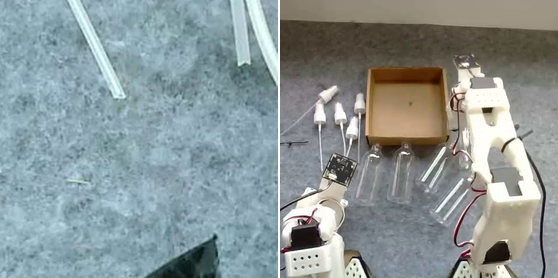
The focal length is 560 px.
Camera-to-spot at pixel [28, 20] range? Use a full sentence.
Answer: Along the camera's viewing axis, the spot at pixel [28, 20] is 6.6 inches out.
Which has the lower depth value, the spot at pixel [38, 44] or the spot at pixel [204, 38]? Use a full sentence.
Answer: Weighing the spot at pixel [38, 44] against the spot at pixel [204, 38] for camera distance, the nearer is the spot at pixel [204, 38].
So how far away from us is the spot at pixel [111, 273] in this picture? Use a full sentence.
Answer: The distance from the camera to the spot at pixel [111, 273] is 5.9 inches.
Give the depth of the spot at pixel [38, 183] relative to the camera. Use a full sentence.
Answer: The spot at pixel [38, 183] has a depth from the camera of 6.4 inches.
